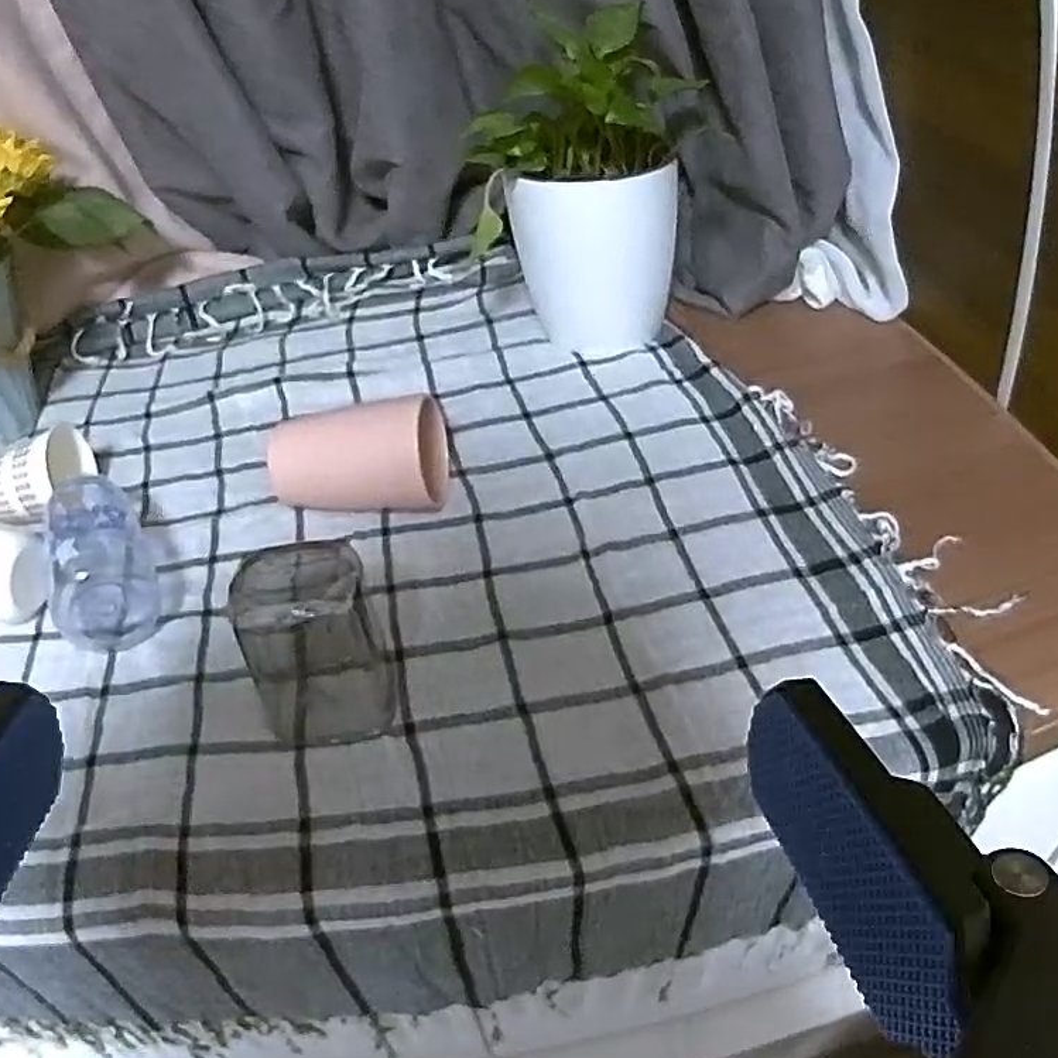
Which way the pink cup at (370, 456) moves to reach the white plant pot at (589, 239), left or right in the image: right.
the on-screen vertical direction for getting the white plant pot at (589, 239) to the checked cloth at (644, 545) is down
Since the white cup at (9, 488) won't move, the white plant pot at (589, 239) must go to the left in the image to meet it.
